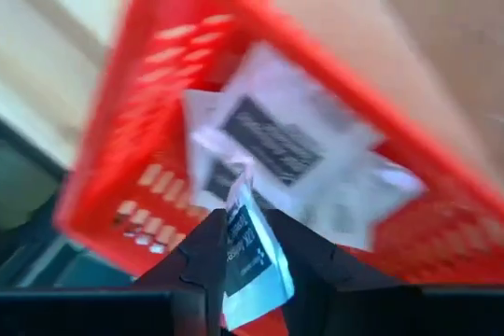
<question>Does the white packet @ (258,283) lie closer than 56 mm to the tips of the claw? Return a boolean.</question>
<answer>true</answer>
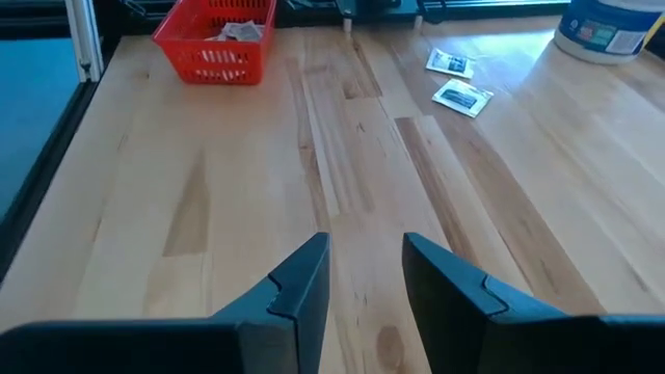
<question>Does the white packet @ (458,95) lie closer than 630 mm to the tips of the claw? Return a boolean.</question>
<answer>true</answer>
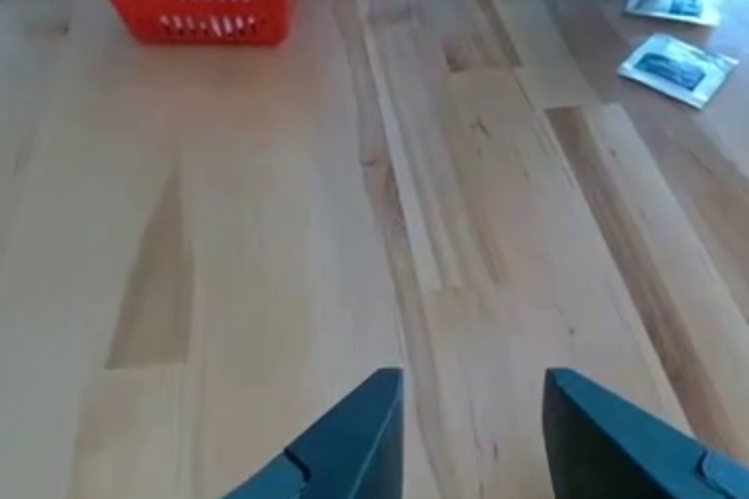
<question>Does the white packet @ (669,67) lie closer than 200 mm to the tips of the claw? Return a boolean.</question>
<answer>false</answer>
